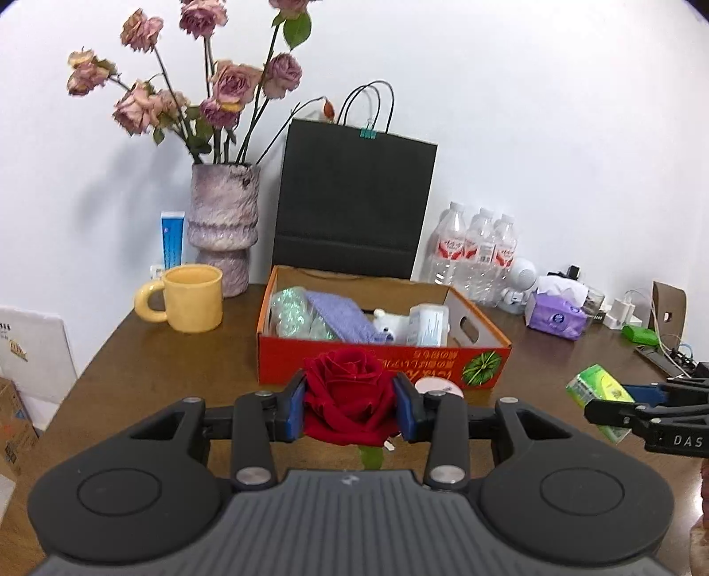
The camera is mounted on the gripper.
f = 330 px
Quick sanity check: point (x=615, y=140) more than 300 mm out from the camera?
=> yes
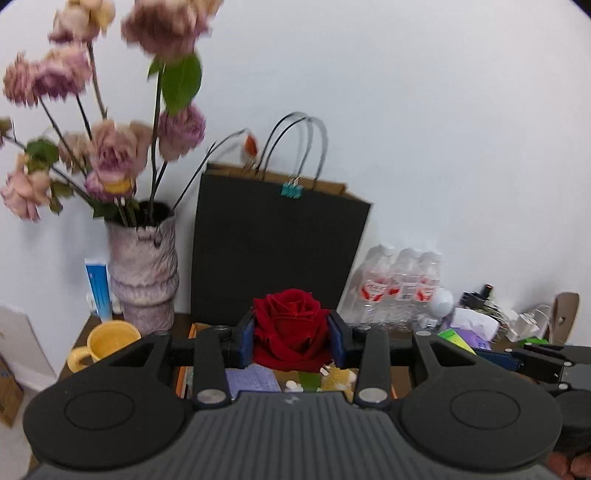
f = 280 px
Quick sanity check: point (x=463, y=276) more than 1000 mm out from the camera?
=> no
